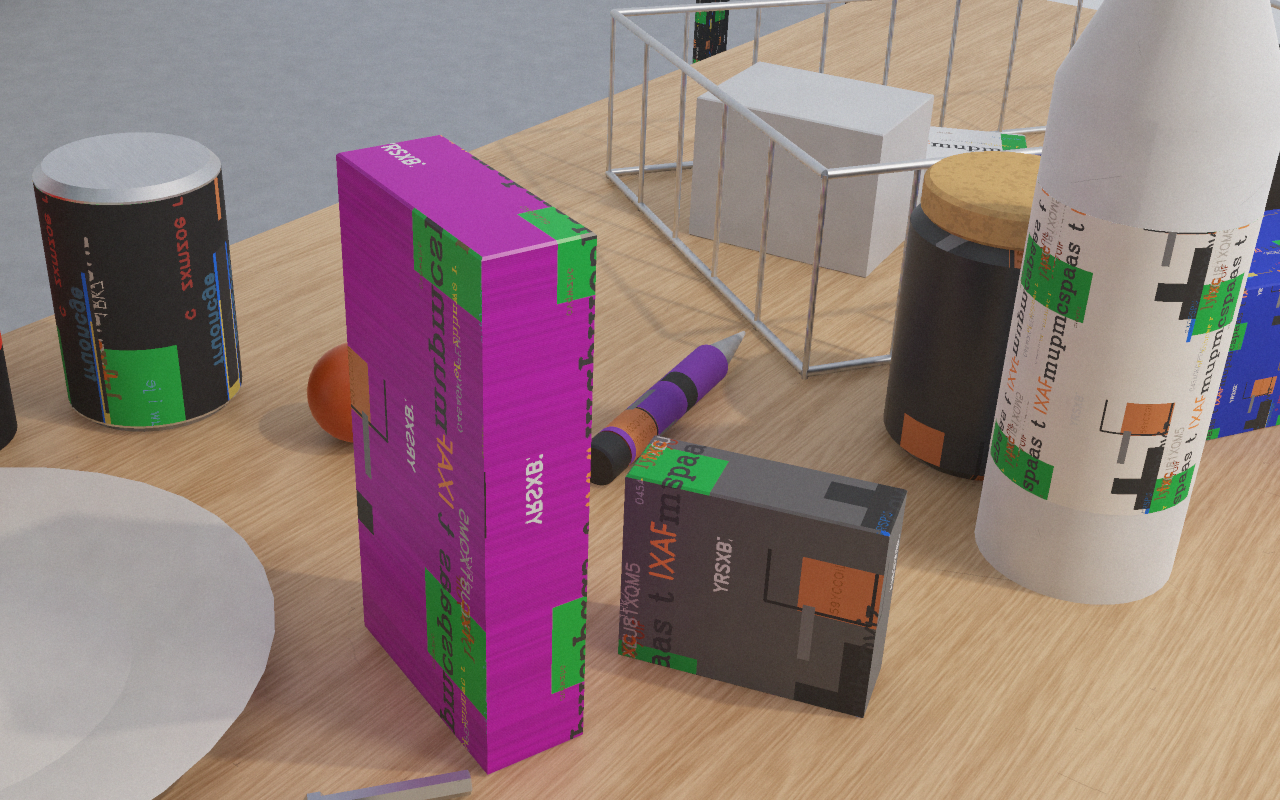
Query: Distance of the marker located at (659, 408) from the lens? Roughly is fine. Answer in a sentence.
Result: The estimated depth of the marker located at (659, 408) from the camera is 26 inches.
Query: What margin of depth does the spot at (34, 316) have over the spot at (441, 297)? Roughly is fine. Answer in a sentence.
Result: Measured from the camera, the spot at (34, 316) sits behind the spot at (441, 297) by 93 inches.
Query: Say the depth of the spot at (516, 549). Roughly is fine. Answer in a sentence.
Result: In camera coordinates, the spot at (516, 549) has a depth of 17 inches.
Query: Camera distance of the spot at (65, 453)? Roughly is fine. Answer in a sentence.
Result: From the lens, the spot at (65, 453) is about 25 inches away.
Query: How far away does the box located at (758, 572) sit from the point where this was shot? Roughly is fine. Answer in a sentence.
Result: The range from the camera to the box located at (758, 572) is 19 inches.
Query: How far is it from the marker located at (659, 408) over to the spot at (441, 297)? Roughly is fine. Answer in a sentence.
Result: A straight line from the marker located at (659, 408) to the spot at (441, 297) would be 10 inches long.
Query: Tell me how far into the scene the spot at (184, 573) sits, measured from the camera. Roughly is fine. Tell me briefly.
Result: The depth at the spot at (184, 573) is 21 inches.
